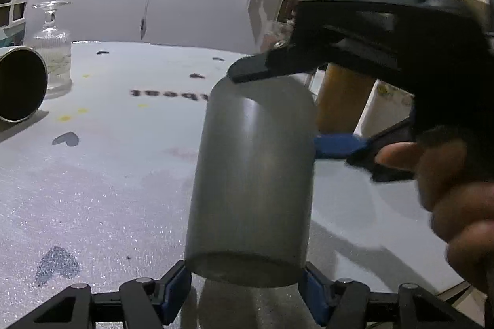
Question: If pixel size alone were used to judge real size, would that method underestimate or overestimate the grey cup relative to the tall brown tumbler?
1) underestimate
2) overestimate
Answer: 2)

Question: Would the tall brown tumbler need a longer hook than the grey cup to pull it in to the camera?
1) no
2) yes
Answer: 2)

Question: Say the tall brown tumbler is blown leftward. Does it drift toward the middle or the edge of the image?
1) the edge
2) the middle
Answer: 2)

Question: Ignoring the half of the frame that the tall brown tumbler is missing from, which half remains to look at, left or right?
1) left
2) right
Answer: 2)

